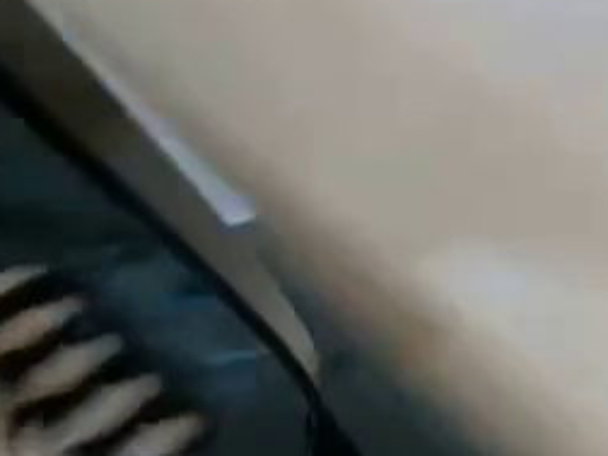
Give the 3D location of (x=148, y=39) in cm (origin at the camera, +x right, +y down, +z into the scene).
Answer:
(-3.8, -4.5, 19.0)

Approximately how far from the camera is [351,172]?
17.9cm

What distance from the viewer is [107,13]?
19.3 cm

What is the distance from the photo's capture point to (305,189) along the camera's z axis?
18.3 centimetres

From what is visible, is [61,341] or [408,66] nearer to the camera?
[408,66]

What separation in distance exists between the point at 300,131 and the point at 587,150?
61 mm

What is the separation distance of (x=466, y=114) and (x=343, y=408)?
0.095 meters

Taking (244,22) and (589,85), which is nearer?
(589,85)

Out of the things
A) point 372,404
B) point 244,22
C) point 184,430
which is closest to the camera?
point 372,404

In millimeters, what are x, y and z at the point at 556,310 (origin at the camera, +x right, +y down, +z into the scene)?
(53, 18, 169)

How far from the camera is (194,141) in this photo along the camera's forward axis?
19.2 centimetres

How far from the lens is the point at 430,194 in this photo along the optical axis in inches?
6.82

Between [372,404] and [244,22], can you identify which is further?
[244,22]

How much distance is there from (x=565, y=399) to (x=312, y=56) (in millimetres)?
94

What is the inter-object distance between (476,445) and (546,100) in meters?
0.079

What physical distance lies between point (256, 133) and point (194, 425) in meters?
0.079

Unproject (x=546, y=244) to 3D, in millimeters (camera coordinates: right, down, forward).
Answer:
(50, 4, 167)

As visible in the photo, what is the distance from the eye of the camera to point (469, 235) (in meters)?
0.172

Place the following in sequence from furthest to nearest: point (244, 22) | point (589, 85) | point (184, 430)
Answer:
1. point (184, 430)
2. point (244, 22)
3. point (589, 85)

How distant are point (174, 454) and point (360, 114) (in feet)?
0.347

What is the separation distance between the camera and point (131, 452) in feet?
0.712

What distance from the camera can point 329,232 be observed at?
0.184m

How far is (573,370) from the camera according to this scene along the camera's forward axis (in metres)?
0.170
